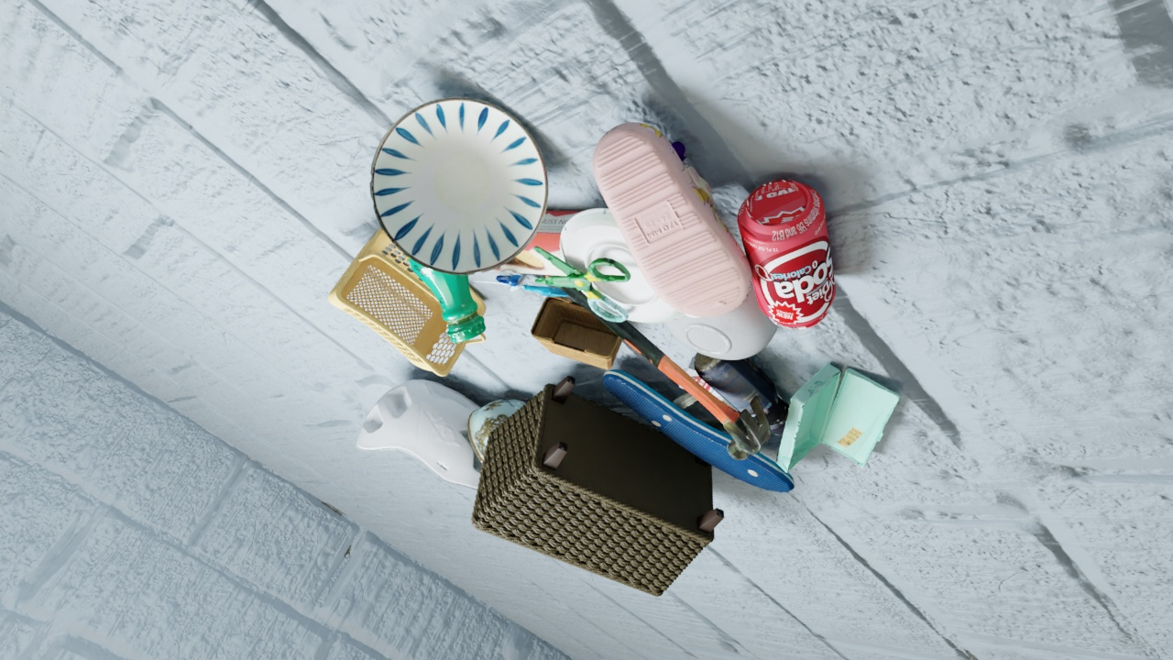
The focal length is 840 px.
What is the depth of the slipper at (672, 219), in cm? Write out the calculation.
Edge pixels: (613, 129), (722, 314)
Physical size across the line of sight: about 19.7 cm
Size in pixels = sqrt((722 - 613)^2 + (314 - 129)^2) = 215 px
Depth = focal length * physical size / size in pixels = 840 * 19.7 / 215 = 77.0 cm
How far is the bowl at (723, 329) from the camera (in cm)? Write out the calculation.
Edge pixels: (665, 324), (776, 328)
Physical size across the line of sight: about 12.1 cm
Size in pixels = sqrt((776 - 665)^2 + (328 - 324)^2) = 111 px
Depth = focal length * physical size / size in pixels = 840 * 12.1 / 111 = 91.6 cm
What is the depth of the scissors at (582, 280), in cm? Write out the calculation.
Edge pixels: (533, 248), (627, 319)
Physical size across the line of sight: about 12.5 cm
Size in pixels = sqrt((627 - 533)^2 + (319 - 248)^2) = 118 px
Depth = focal length * physical size / size in pixels = 840 * 12.5 / 118 = 89.0 cm
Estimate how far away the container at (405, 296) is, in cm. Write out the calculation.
Edge pixels: (351, 262), (464, 348)
Physical size across the line of sight: about 18.7 cm
Size in pixels = sqrt((464 - 351)^2 + (348 - 262)^2) = 142 px
Depth = focal length * physical size / size in pixels = 840 * 18.7 / 142 = 110.6 cm
